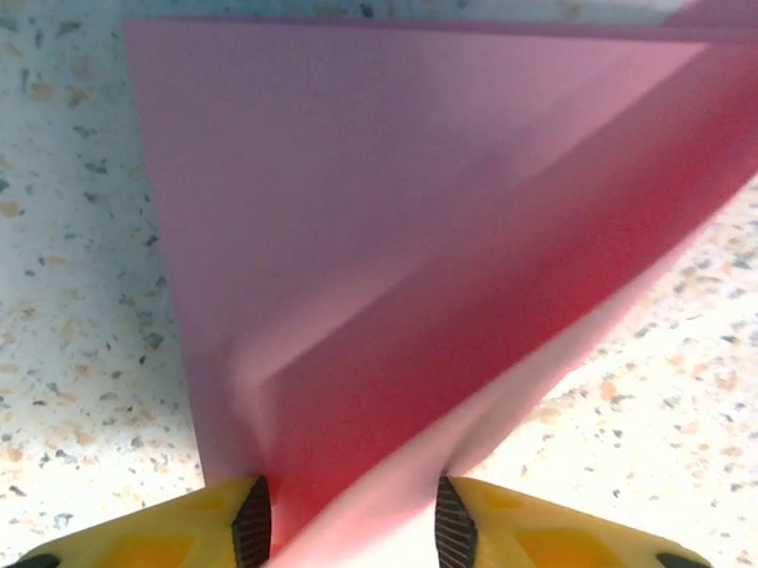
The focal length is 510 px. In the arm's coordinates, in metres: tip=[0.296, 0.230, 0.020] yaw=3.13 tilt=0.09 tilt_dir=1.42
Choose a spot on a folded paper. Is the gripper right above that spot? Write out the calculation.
Folded paper: pixel (384, 258)
Going straight down, the gripper lands at: (354, 472)
Error right in the image ≈ 0.004 m
Error up in the image ≈ 0.046 m
Image right, in the arm's axes = (cos(yaw), sin(yaw)) = (cos(3.13), sin(3.13)) = (-1.000, 0.012)
Image up, in the arm's axes = (-sin(yaw), cos(yaw)) = (-0.012, -1.000)
Move = error right · image right + error up · image up = 0.004 · (-1.000, 0.012) + 0.046 · (-0.012, -1.000) = (-0.005, -0.046) m
Goal = tip + move = (0.296, 0.230) + (-0.005, -0.046) = (0.291, 0.184) m
Distance to move = √((-0.005)² + (-0.046)²) = 0.046 m
Lined up (within 0.02 m)? 0.046 ≥ 0.02, so no
